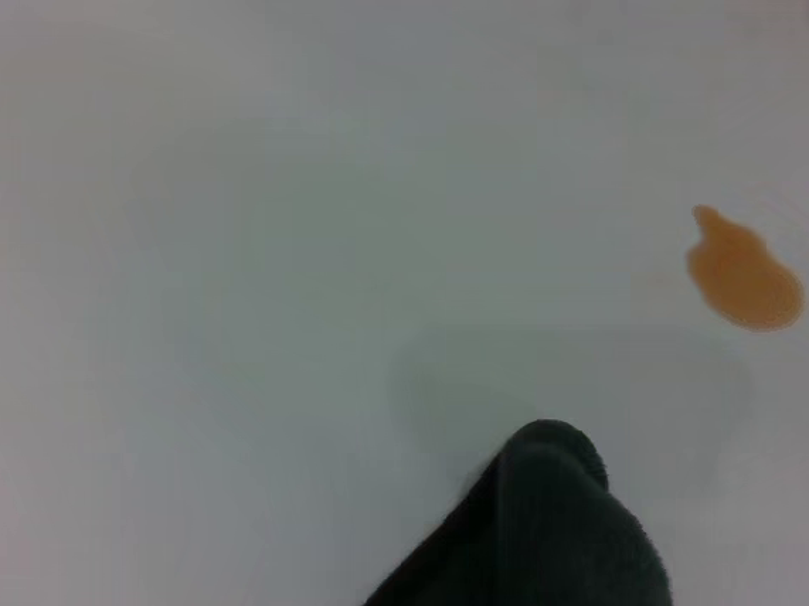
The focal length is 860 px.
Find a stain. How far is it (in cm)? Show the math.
Pixel: (745, 276)
Opposite edges: (700, 234), (787, 328)
Size in the image = √((787 - 700)² + (328 - 234)²) = 128 px
Actual size ≈ 4.2 cm
Depth = focal length · actual size / size in the image = 860 · 4.2 / 128 = 28.2 cm
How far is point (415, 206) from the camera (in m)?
0.290
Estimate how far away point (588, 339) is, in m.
0.259
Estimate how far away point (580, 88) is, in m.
0.335
